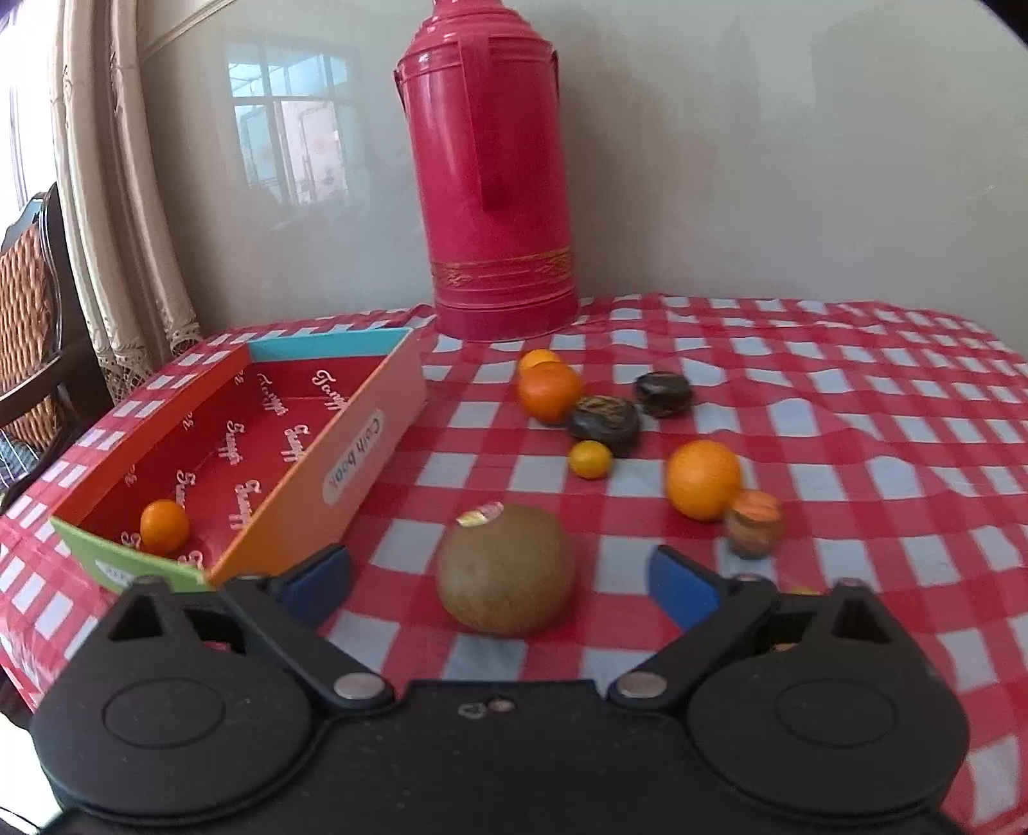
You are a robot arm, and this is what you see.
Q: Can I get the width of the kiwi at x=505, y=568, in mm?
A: around 56 millimetres
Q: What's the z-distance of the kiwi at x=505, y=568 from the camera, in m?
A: around 0.169 metres
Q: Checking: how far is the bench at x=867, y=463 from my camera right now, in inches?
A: around 8.9 inches
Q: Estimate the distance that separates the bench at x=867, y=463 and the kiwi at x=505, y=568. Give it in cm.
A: around 23.0 centimetres
